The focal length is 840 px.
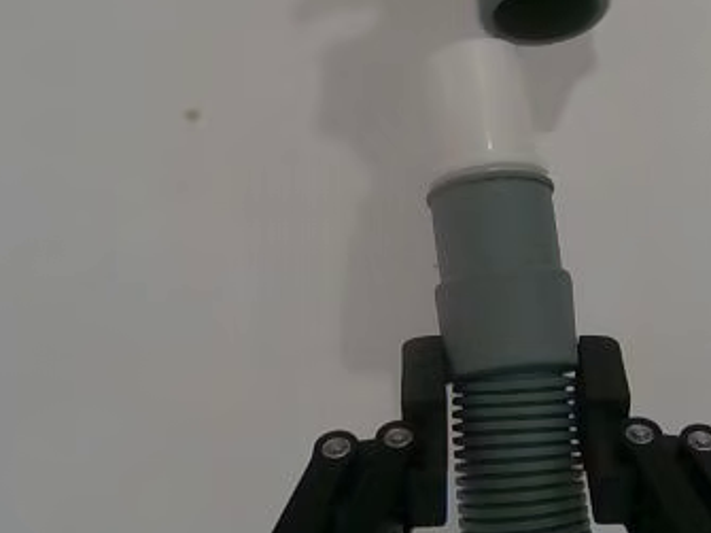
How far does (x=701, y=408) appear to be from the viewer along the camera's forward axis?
0.679ft

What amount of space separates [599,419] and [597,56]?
13.4 centimetres

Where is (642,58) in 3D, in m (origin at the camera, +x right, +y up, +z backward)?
(0.083, 0.061, -0.235)

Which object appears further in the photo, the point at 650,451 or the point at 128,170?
the point at 128,170

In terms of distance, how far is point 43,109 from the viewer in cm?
28.6

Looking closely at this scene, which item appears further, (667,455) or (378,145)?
(378,145)

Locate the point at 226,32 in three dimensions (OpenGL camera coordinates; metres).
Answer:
(-0.040, 0.074, -0.275)

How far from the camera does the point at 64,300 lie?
266 millimetres

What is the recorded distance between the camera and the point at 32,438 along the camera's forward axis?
257 mm

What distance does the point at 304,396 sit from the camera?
238 millimetres

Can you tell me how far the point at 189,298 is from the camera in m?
0.26

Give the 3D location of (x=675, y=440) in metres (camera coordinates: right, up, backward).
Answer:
(0.056, -0.031, -0.141)

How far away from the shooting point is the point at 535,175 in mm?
157

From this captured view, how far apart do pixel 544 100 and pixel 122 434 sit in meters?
0.15

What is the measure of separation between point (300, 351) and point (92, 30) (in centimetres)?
13.2

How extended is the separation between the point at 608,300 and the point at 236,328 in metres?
0.11

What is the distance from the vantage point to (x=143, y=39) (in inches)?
11.13

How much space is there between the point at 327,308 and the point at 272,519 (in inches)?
2.33

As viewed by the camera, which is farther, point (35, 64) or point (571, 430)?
point (35, 64)

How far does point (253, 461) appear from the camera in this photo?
237 mm

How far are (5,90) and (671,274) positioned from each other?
0.723 feet
